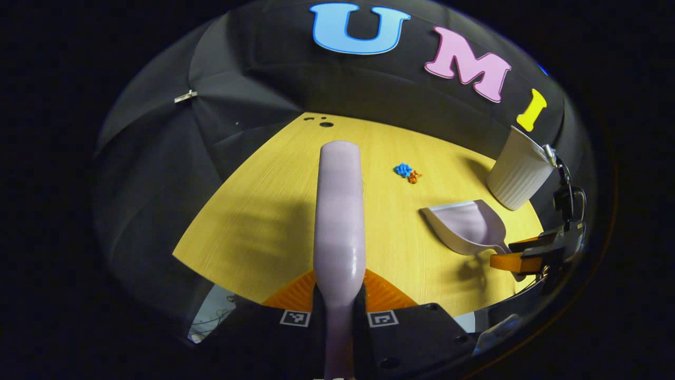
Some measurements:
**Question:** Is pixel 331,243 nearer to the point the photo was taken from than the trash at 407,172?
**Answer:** yes

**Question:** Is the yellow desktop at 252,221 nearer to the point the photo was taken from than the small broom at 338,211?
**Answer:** no

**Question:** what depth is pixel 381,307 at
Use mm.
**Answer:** approx. 77 mm

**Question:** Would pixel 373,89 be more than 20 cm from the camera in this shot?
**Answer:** yes

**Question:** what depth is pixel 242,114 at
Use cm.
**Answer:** approx. 54.2 cm

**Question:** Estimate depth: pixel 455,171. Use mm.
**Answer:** approx. 453 mm

